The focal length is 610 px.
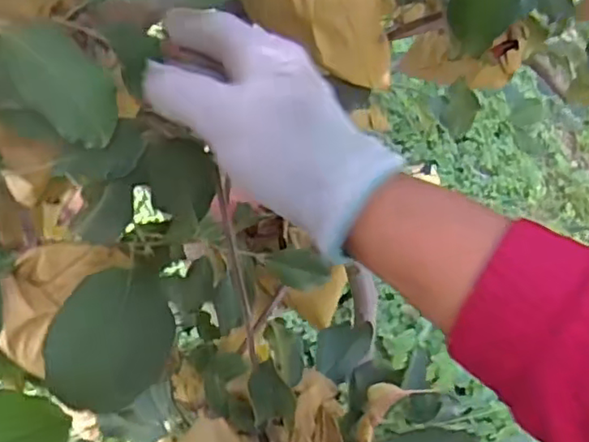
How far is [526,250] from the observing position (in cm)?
24.8

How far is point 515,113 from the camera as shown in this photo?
2.247m

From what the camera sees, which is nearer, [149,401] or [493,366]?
[493,366]

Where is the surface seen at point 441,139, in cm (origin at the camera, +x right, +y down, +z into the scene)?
(52.3, -27.7, 210.1)

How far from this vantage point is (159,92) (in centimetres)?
29.3

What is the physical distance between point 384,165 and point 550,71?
628 mm

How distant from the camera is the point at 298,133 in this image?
0.262 metres

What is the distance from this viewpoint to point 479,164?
2.043 m

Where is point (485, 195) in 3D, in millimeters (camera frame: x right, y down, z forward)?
(589, -73, 1814)

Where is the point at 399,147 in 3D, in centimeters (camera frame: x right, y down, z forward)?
(36.3, -23.9, 203.4)

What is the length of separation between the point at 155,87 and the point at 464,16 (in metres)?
0.199

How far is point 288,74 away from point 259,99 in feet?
0.061

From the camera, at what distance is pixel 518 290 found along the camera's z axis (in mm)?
238

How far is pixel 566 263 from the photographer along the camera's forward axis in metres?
0.242

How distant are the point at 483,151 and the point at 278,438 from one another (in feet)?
6.165

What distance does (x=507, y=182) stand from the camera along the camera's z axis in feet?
6.542

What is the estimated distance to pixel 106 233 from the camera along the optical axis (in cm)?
37.5

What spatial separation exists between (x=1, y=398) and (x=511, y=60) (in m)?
0.505
